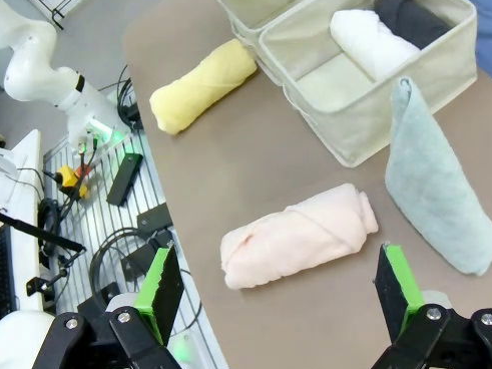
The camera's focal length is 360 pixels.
Sweeping the yellow roll @ x=177, y=102 away from the pink roll @ x=321, y=230 means moving it which way in the image, left or right? Answer in JSON. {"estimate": "left"}
With focus locked on the yellow roll @ x=177, y=102, does the pink roll @ x=321, y=230 sit in front of the focus or behind the focus? Answer in JSON. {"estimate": "in front of the focus"}
Would it be wrong to deny that the pink roll @ x=321, y=230 is to the left of the yellow roll @ x=177, y=102, from the camera's perspective? Answer in JSON. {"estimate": "no"}
Treated as a south-up map, would the yellow roll @ x=177, y=102 lie to the south of the pink roll @ x=321, y=230? Answer in JSON. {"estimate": "yes"}
